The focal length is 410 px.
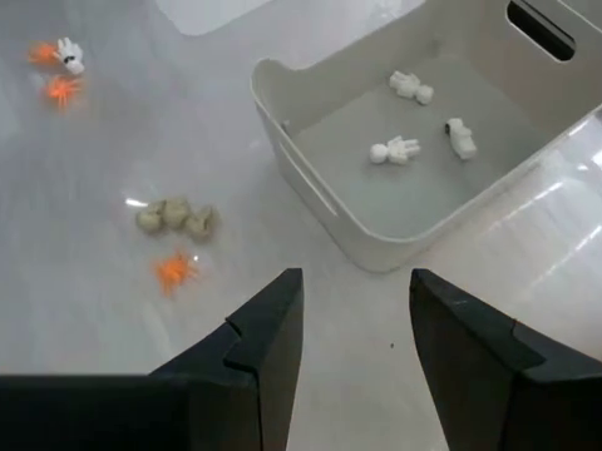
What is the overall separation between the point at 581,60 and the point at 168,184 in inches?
11.15

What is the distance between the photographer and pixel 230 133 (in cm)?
31.0

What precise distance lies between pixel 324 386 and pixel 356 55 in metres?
0.214

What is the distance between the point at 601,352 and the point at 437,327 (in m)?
0.218

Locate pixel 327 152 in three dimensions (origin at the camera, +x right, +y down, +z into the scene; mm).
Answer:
(20, -53, 295)

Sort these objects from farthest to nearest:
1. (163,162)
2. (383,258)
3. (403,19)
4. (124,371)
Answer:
(163,162) > (403,19) > (124,371) > (383,258)

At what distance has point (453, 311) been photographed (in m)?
0.079

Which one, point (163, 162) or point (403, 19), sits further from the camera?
point (163, 162)

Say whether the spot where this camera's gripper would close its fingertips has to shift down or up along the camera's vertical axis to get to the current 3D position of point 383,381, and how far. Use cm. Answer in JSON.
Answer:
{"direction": "down", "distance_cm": 7.3}

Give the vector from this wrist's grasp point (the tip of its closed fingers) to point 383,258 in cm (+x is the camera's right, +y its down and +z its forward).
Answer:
(2.7, 0.0, 11.1)

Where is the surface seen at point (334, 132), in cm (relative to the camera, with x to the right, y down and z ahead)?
(2.5, -6.9, 30.1)

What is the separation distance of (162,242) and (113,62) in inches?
6.80

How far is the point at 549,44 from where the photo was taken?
0.295 metres

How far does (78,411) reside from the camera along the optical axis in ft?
0.115

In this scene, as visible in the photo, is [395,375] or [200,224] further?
[200,224]

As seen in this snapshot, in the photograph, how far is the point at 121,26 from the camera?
0.361 metres

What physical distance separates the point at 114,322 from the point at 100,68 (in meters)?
0.213

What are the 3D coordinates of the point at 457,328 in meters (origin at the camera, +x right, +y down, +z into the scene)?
(0.030, 0.020, 0.077)

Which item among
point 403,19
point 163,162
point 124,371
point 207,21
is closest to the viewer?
point 124,371

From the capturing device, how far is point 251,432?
0.182 ft

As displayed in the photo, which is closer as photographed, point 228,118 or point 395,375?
point 395,375

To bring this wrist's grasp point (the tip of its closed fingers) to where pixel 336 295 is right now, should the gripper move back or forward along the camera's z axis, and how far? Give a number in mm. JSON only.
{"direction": "forward", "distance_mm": 149}

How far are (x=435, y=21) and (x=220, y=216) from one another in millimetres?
211

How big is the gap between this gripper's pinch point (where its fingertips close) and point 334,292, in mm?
152

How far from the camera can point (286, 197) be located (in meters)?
0.286

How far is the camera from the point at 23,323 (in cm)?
26.2

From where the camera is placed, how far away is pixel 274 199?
11.25 inches
